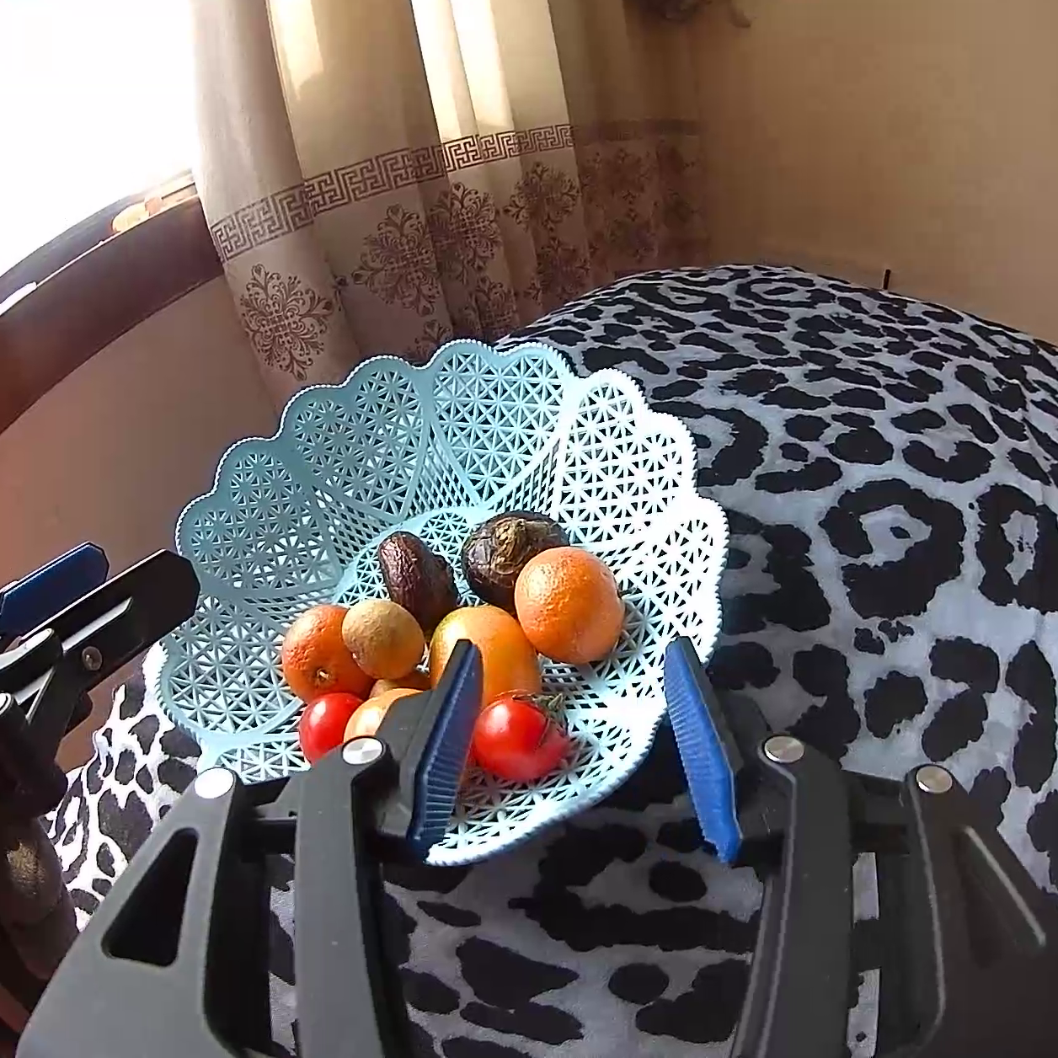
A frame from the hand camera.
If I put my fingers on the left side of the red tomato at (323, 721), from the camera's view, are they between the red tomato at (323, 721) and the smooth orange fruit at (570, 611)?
No
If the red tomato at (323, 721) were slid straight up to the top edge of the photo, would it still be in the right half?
No
